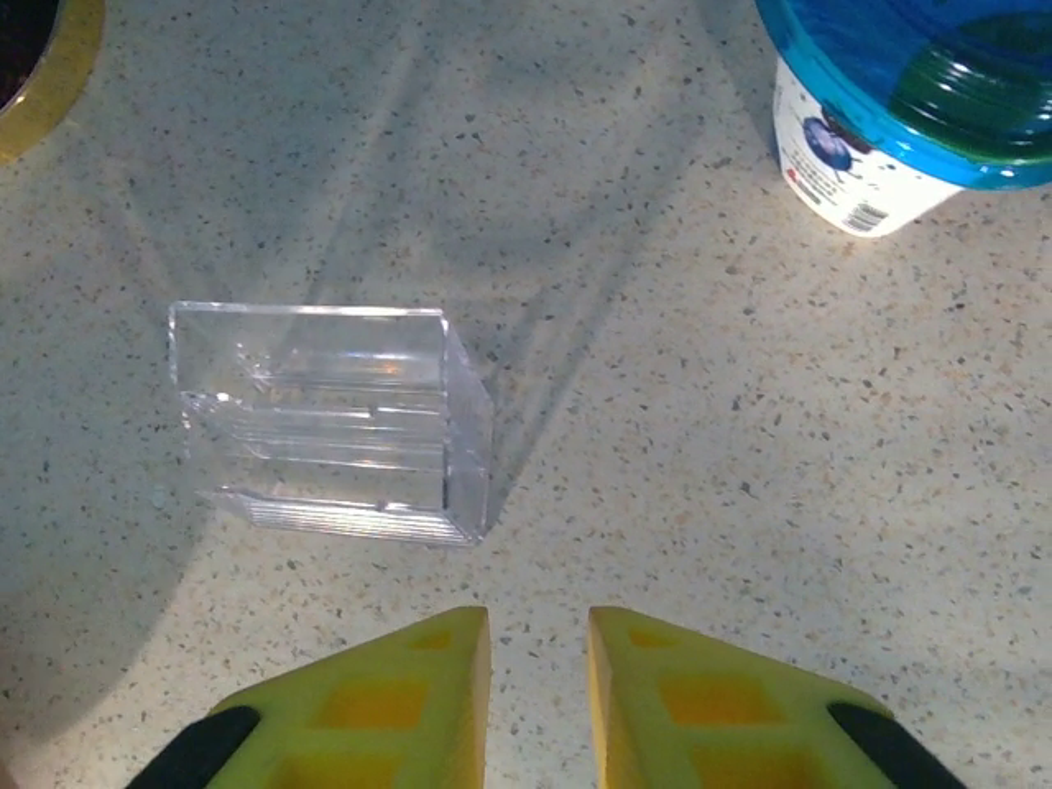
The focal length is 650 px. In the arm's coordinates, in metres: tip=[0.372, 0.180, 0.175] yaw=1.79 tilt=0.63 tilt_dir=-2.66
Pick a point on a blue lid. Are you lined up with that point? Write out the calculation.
Blue lid: at (896, 117)
Going straight down, the gripper lands at: (612, 548)
Gap right in the image ≈ 0.076 m
Gap up in the image ≈ 0.108 m
Image right, in the arm's axes = (cos(yaw), sin(yaw)) = (cos(1.79), sin(1.79)) = (-0.217, 0.976)
Image up, in the arm's axes = (-sin(yaw), cos(yaw)) = (-0.976, -0.217)
Move = gap right · image right + gap up · image up = 0.076 · (-0.217, 0.976) + 0.108 · (-0.976, -0.217) = (-0.122, 0.051) m
Target = tip + move = (0.372, 0.180) + (-0.122, 0.051) = (0.250, 0.231) m
Distance to move = √((-0.122)² + 0.051²) = 0.132 m
Lined up (within 0.02 m)? 0.132 ≥ 0.02, so no
